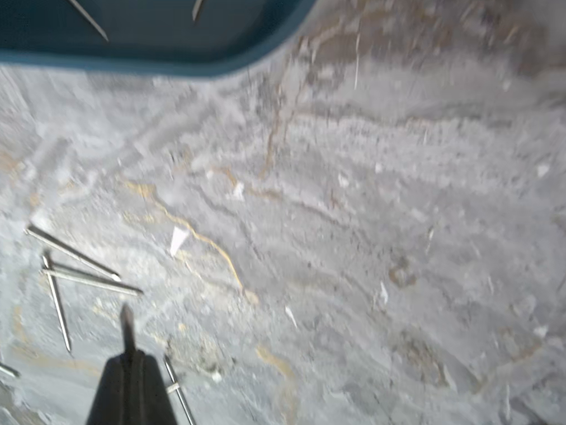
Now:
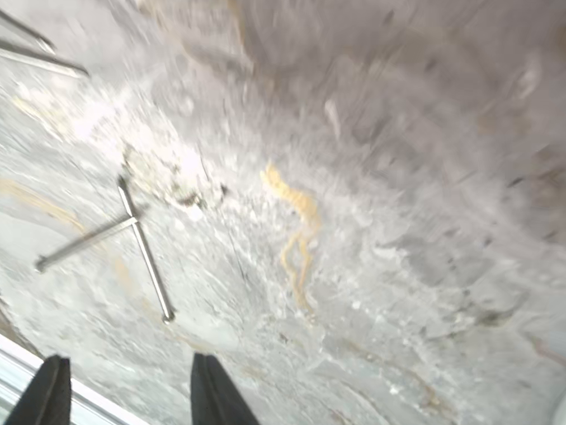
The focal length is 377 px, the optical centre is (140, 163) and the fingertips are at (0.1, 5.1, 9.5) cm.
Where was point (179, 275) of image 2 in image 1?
[210, 422]
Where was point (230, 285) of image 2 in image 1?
out of view
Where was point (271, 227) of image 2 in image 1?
[266, 383]
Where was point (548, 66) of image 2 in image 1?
[390, 289]
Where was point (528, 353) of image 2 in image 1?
out of view
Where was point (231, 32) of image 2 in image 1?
[228, 270]
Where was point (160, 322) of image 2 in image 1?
out of view
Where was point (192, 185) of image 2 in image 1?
[213, 358]
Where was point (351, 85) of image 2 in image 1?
[297, 298]
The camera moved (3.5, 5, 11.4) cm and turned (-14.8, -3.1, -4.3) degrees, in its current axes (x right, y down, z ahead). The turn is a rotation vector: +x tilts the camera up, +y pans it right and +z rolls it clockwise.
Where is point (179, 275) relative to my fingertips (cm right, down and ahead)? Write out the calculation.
In image 1: (210, 422)
Lens distortion: small, but non-square pixels can throw off triangulation
Estimated depth ~ 18.6 cm
Right of the camera ~ 2.0 cm
Down from the camera ~ 5.2 cm
Offset = (right, down, depth) - fingertips = (2.0, 5.2, 18.6) - (0.1, 5.1, 9.5) = (1.9, 0.1, 9.1) cm
Would the fingertips close on that exact spot? no
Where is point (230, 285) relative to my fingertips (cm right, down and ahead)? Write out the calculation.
In image 1: out of view, so can't triangulate
Estimated depth ~ 17.9 cm
Right of the camera ~ 4.3 cm
Down from the camera ~ 5.4 cm
Offset = (right, down, depth) - fingertips = (4.3, 5.4, 17.9) - (0.1, 5.1, 9.5) = (4.2, 0.3, 8.4) cm
Would the fingertips close on that exact spot? no
